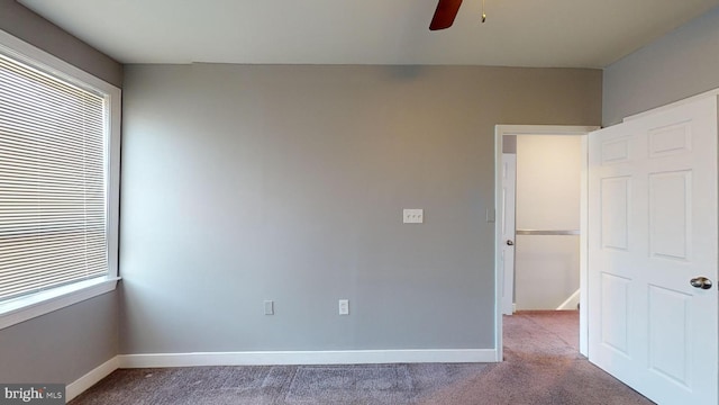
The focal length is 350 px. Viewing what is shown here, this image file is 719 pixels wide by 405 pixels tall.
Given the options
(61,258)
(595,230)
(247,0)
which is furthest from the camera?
(595,230)

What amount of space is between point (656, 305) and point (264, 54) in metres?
3.30

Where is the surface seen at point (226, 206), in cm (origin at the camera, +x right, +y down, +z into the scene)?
(-111, 3, 292)

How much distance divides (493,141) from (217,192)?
237 cm

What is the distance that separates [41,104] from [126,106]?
68 cm

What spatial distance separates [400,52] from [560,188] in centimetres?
299

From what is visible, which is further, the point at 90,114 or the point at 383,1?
the point at 90,114

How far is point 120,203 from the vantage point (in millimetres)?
2881

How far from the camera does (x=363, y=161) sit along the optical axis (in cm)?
295

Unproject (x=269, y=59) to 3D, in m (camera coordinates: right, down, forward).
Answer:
(-0.73, -1.15, 2.82)

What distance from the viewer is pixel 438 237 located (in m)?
2.96

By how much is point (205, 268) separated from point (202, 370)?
0.81m

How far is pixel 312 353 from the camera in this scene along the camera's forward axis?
293 centimetres

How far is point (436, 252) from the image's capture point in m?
2.96

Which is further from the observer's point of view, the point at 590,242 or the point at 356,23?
the point at 590,242

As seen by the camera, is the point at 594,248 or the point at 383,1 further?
the point at 594,248

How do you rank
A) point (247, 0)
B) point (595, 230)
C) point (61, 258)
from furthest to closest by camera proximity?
point (595, 230), point (61, 258), point (247, 0)

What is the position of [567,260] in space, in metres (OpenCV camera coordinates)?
(2.67, 0.74, 4.48)

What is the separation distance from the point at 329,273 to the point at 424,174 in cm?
115

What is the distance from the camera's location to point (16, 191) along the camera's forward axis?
6.76 feet

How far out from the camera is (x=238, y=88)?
293 centimetres

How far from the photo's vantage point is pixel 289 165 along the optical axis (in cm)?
294

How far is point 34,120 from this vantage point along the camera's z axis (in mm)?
2189
